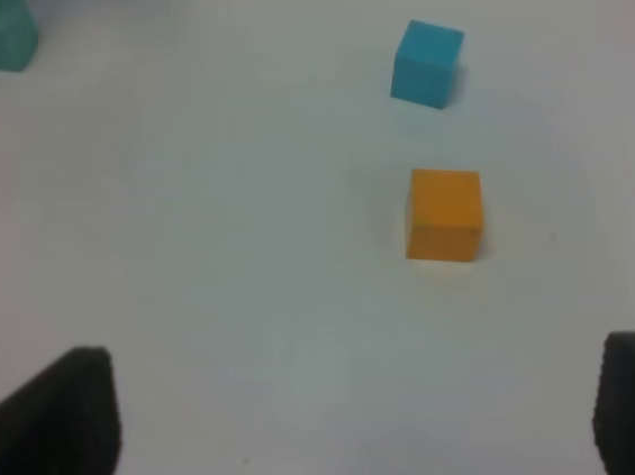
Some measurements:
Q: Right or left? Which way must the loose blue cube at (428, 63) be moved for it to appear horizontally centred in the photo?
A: left
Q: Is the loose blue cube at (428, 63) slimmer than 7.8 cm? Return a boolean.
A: True
